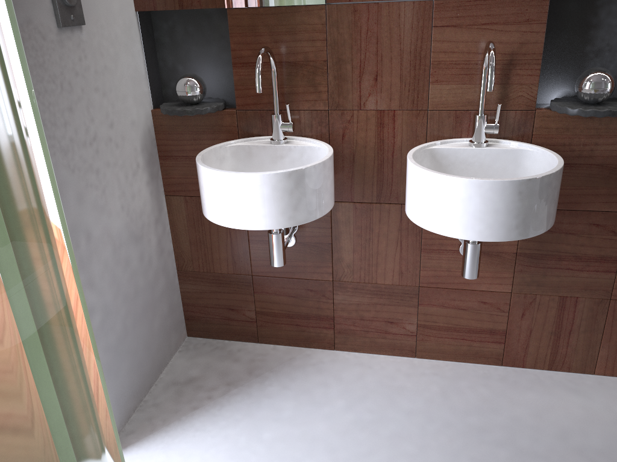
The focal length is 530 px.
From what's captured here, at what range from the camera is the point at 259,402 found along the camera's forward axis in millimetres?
1871

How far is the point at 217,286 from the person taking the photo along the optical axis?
83.2 inches

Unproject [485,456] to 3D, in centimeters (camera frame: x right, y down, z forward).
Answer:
(54, 68, 162)

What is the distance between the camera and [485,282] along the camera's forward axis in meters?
1.87

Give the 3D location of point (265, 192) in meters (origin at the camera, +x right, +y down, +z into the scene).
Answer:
(-0.12, -0.10, 1.45)

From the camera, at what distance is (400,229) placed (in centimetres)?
185

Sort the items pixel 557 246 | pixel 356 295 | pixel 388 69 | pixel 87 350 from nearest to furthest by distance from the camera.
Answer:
pixel 87 350
pixel 388 69
pixel 557 246
pixel 356 295

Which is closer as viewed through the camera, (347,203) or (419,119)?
(419,119)

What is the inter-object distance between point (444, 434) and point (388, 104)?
3.49 ft

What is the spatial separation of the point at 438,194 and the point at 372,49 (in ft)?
1.77

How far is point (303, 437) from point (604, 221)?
1.18 meters

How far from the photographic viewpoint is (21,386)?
27 centimetres

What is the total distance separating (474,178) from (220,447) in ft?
3.72

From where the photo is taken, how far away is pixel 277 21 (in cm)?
166

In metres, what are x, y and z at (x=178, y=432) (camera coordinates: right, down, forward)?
(-0.43, 0.66, 1.76)

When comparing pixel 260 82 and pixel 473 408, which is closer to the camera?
pixel 260 82

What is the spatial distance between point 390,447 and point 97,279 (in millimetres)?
1036

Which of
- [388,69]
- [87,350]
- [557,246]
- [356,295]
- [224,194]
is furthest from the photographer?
[356,295]

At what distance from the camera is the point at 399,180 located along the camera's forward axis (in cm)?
178

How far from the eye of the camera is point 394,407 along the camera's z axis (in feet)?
5.98

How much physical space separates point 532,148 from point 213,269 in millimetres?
1215

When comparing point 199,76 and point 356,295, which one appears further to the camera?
point 356,295

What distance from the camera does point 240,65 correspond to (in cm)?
174
